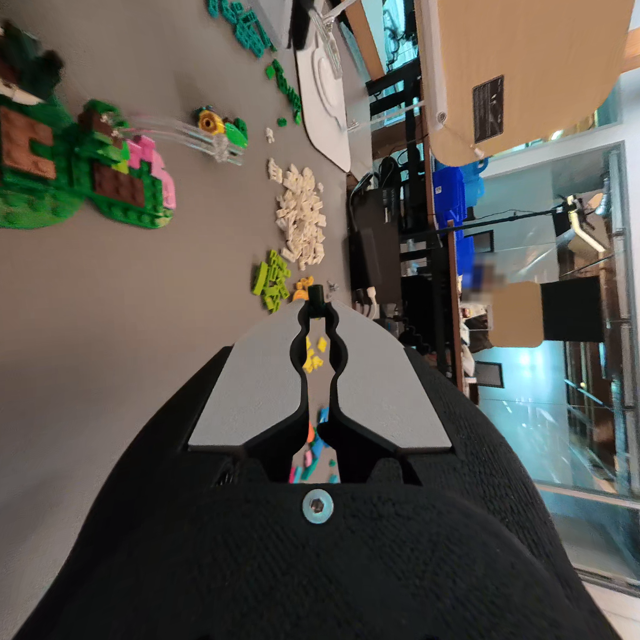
What's the z-distance of the spot at pixel (469, 1) from the camera? 32.3cm
What's the z-distance of the spot at pixel (537, 417) from the camera? 319.2cm
What's the z-distance of the spot at pixel (394, 240) from the camera? 58.3cm
